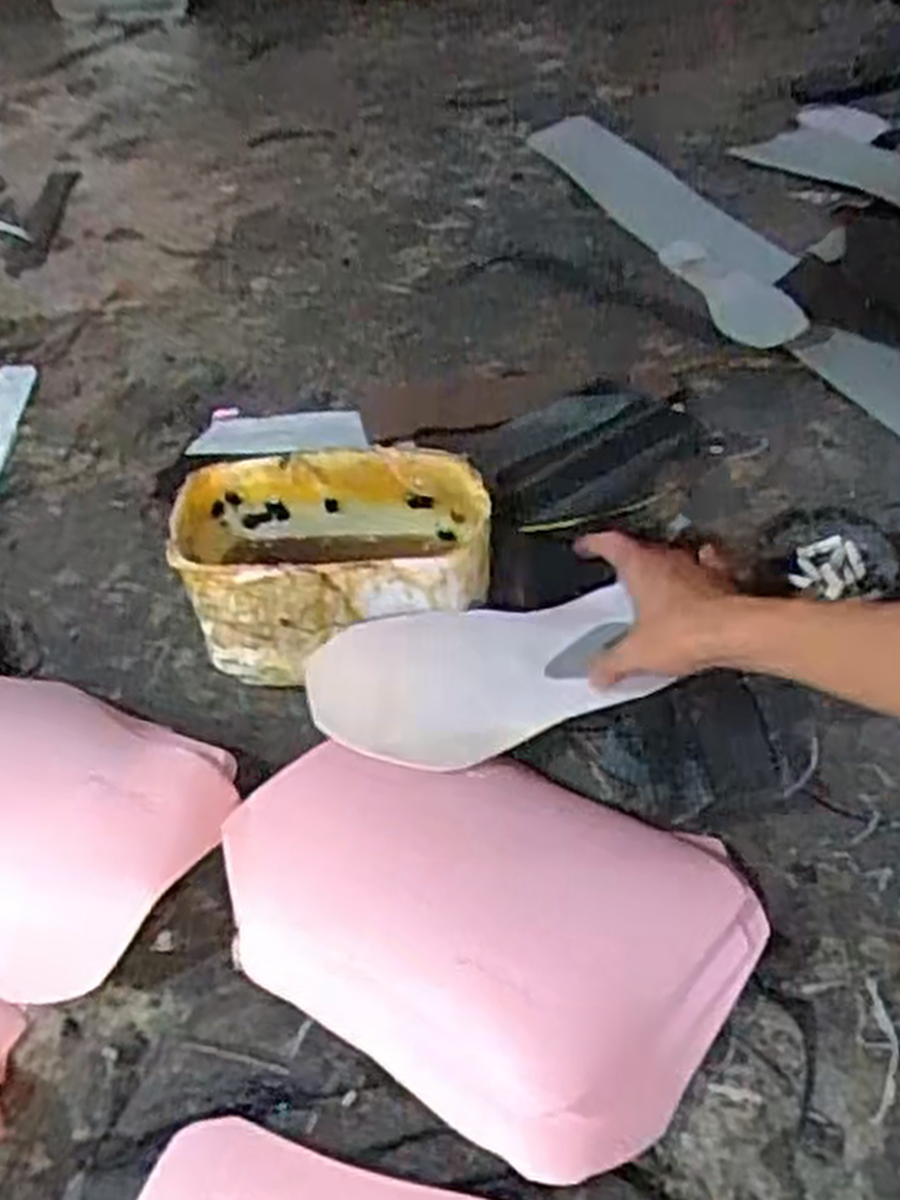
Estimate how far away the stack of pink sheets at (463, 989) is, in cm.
60.5
